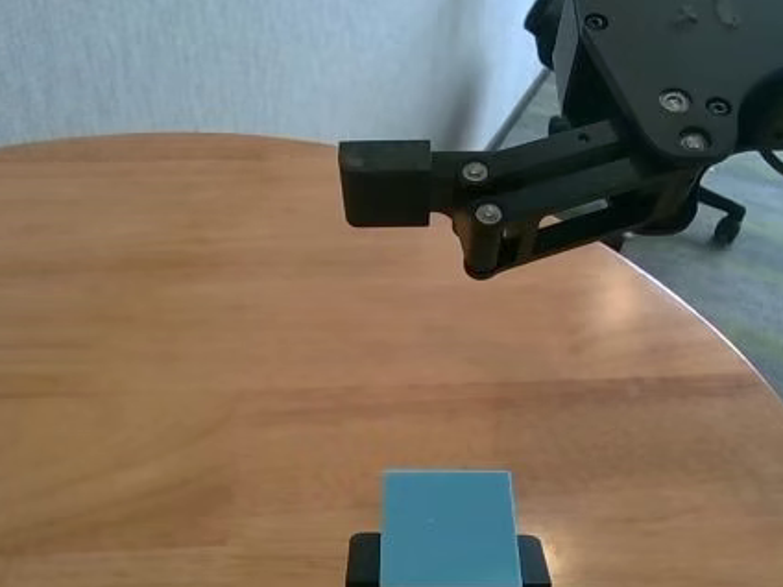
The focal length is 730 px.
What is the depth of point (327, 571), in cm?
25.0
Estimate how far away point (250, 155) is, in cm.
44.8
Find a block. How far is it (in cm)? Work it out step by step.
Pixel: (451, 582)
Edge pixels: (381, 576), (519, 576)
Apparent size = 519 − 381 = 138 px
Actual size ≈ 2.8 cm
Depth = focal length × actual size / apparent size = 730 × 2.8 / 138 = 14.8 cm
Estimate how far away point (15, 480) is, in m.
0.271
